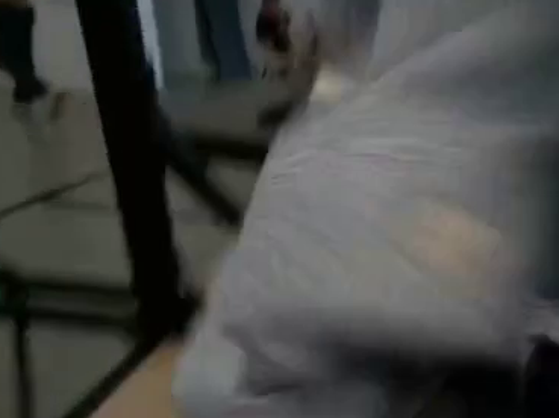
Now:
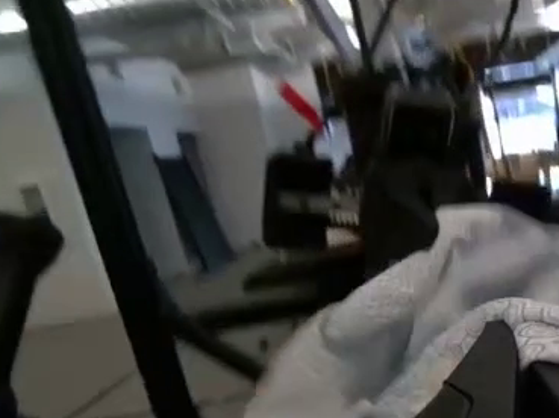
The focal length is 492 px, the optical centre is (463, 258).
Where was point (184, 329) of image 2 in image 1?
[175, 159]
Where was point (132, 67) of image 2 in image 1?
out of view
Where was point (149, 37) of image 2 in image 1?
out of view
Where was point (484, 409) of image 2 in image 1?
on the gripper
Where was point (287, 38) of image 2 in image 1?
out of view
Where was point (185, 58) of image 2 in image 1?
out of view
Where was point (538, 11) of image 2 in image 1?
out of view
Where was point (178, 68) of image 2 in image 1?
out of view
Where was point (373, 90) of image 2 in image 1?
moved
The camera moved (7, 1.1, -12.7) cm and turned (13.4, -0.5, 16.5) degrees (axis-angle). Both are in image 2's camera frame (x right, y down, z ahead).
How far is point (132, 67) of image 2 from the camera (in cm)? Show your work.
Same point in image 1: out of view, so can't triangulate
Estimated depth ≈ 438.4 cm
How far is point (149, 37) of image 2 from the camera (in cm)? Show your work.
Same point in image 1: out of view, so can't triangulate
Estimated depth ≈ 438.6 cm
